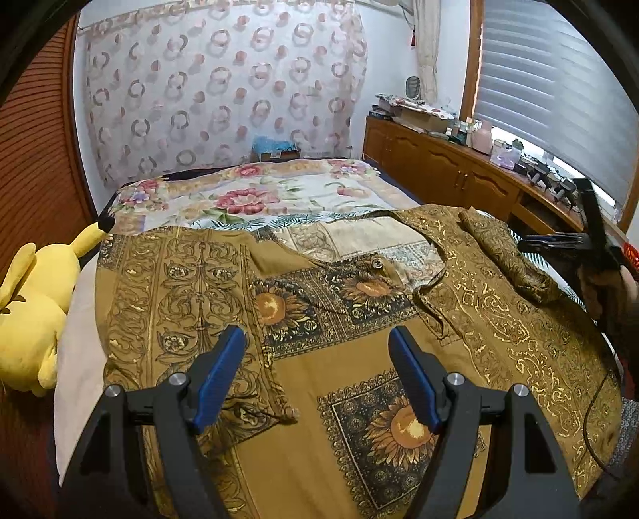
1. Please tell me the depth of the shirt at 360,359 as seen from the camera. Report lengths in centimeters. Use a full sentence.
In camera coordinates, the shirt at 360,359 has a depth of 17 cm.
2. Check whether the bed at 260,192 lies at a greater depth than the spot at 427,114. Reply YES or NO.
NO.
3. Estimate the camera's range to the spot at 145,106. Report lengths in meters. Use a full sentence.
The distance between the lens and the spot at 145,106 is 1.15 m.
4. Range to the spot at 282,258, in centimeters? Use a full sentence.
The camera sees the spot at 282,258 at a depth of 25 cm.
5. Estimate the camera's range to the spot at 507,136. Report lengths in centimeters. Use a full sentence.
The spot at 507,136 is at a depth of 112 cm.
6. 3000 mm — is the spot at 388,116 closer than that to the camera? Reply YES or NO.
YES.
